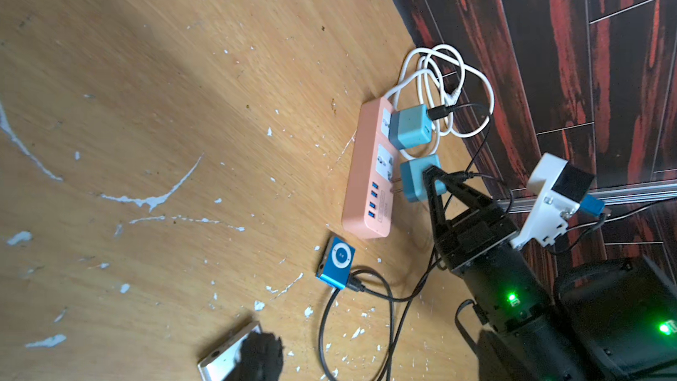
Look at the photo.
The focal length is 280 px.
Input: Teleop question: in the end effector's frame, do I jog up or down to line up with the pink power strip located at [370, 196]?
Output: down
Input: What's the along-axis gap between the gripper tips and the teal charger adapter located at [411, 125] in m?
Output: 0.265 meters
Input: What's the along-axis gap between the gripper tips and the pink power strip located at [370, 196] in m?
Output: 0.200 meters
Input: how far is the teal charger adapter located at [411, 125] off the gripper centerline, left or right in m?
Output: 0.046 meters right
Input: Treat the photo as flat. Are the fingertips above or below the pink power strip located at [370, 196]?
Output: below
